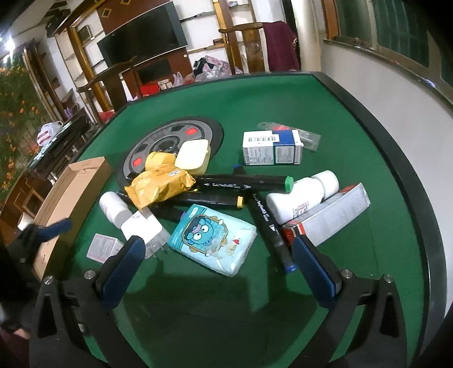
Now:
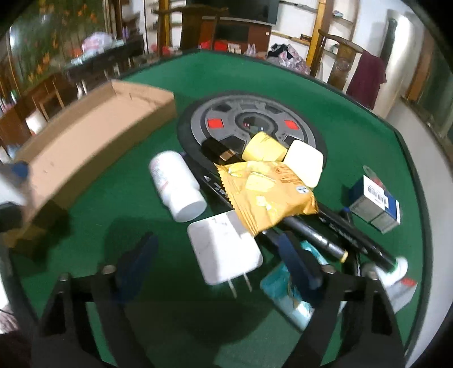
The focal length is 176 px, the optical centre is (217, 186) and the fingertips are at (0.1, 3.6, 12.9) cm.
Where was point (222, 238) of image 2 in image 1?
[137, 224]
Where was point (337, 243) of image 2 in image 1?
[230, 194]
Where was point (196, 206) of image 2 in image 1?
[124, 214]
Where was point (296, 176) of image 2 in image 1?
[173, 167]
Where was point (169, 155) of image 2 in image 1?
[106, 194]
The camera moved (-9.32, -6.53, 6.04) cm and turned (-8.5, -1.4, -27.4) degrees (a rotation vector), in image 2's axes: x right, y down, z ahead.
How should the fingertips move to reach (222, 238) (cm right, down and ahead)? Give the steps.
Same point in image 1: (137, 224)
Lens distortion: too large to triangulate
Depth by eye: about 12.5 cm
Right of the camera = (x - centre x) * depth / focal length = (222 - 217) * 12.5 / 176 = 0.4 cm
Down from the camera = (y - centre y) * depth / focal length = (238 - 186) * 12.5 / 176 = 3.7 cm
Offset = (right, down, depth) - fingertips = (0.4, 3.7, 12.5) - (0.1, 3.6, 12.9) = (0.3, 0.1, -0.4) cm
Would the fingertips close on that exact spot? yes
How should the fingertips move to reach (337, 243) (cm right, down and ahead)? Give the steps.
Same point in image 1: (230, 194)
Lens distortion: too large to triangulate
Depth by eye: about 13.5 cm
Right of the camera: about 11.7 cm
Down from the camera: about 5.5 cm
Offset = (right, down, depth) - fingertips = (11.7, 5.5, 13.5) - (0.1, 3.6, 12.9) = (11.6, 1.9, 0.6) cm
Would the fingertips close on that exact spot? no
